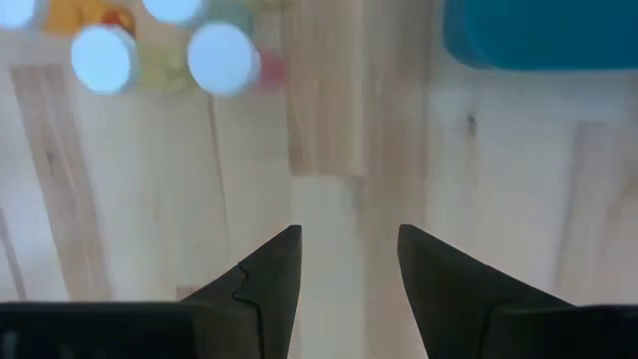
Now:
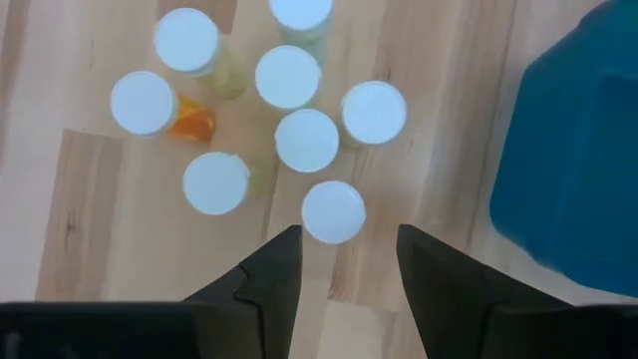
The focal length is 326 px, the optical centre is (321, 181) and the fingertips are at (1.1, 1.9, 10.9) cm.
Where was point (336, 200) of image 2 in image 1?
[224, 44]
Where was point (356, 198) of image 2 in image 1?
[244, 39]
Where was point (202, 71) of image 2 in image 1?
out of view
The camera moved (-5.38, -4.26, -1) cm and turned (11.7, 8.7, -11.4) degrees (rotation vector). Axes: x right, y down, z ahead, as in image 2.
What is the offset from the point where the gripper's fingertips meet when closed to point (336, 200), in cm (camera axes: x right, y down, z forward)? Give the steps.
Same point in image 1: (224, 44)
Lens distortion: small
Without the rotation = (224, 44) rotated by (-11.7, -8.7, 11.4) degrees = (199, 91)
Parallax in x = 199 - 336 = -137 px
Pixels from centre = 199 - 321 = -122 px
Depth = (focal length * move right - pixels from centre * move ahead) / parallax = (326 * (-5.38) - (-122) * (-1)) / (-137) = (-1753.88 - 122) / (-137) = -1875.88 / (-137) = 13.7 cm
Right of the camera = (x - centre x) * depth / focal length = (336 - 321) * 13.7 / 326 = 0.6 cm
Down from the camera = (y - centre y) * depth / focal length = (200 - 181) * 13.7 / 326 = 0.8 cm
Offset = (right, down, depth) - fingertips = (0.6, 0.8, 13.7) - (1.1, 1.9, 10.9) = (-0.5, -1.1, 2.8) cm
Would closing now pinch that exact spot? no
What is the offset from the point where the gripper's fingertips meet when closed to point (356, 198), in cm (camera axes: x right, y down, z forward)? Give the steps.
Same point in image 1: (244, 39)
Lens distortion: small
Without the rotation = (244, 39) rotated by (-11.7, -8.7, 11.4) degrees = (220, 92)
Parallax in x = 220 - 356 = -136 px
Pixels from centre = 220 - 321 = -101 px
Depth = (focal length * move right - pixels from centre * move ahead) / parallax = (326 * (-5.38) - (-101) * (-1)) / (-136) = (-1753.88 - 101) / (-136) = -1854.88 / (-136) = 13.6 cm
Right of the camera = (x - centre x) * depth / focal length = (356 - 321) * 13.6 / 326 = 1.5 cm
Down from the camera = (y - centre y) * depth / focal length = (198 - 181) * 13.6 / 326 = 0.7 cm
Offset = (right, down, depth) - fingertips = (1.5, 0.7, 13.6) - (1.1, 1.9, 10.9) = (0.4, -1.2, 2.7) cm
Would closing now pinch that exact spot? no
